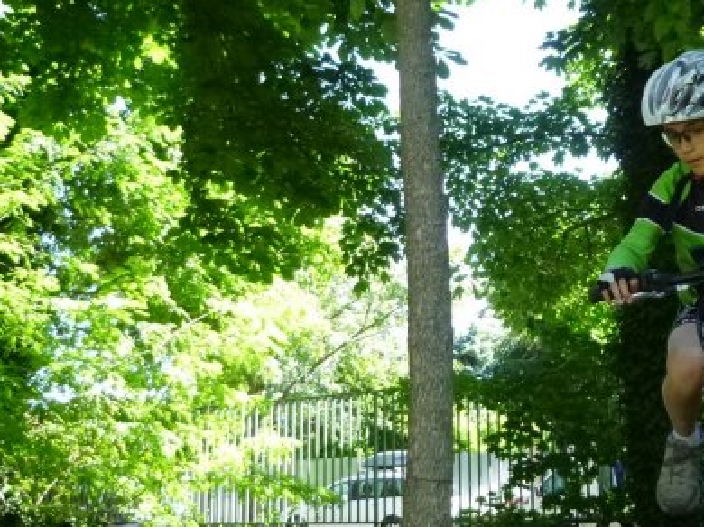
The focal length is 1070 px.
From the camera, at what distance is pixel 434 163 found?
395cm

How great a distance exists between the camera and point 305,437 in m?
13.3

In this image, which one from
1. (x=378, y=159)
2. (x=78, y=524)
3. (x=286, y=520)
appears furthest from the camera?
(x=286, y=520)

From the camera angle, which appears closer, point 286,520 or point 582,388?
point 582,388

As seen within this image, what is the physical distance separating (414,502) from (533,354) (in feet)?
25.2

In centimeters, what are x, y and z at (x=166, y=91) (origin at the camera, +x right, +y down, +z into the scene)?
(-176, -165, 1049)

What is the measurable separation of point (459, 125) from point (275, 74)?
12.7ft

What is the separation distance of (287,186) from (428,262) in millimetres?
4907

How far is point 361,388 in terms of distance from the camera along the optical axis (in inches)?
524

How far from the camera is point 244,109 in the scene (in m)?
8.53

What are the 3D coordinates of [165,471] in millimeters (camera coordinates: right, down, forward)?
(-1884, 2116, 10950)

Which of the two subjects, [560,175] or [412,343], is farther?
[560,175]

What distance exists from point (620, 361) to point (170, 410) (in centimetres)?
453

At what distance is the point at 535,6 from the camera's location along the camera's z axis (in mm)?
12931

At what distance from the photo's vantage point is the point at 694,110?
365 centimetres

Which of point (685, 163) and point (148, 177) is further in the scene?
point (148, 177)

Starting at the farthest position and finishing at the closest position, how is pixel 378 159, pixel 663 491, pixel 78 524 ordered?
pixel 78 524 > pixel 378 159 > pixel 663 491

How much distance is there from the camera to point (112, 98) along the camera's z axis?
1081cm

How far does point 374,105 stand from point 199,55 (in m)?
1.64

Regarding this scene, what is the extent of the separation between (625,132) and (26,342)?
6.14 m

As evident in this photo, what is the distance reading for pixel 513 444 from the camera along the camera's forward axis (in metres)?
10.7

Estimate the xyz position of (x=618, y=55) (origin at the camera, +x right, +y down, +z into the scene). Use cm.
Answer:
(256, -200, 1019)

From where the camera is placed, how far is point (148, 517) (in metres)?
11.2
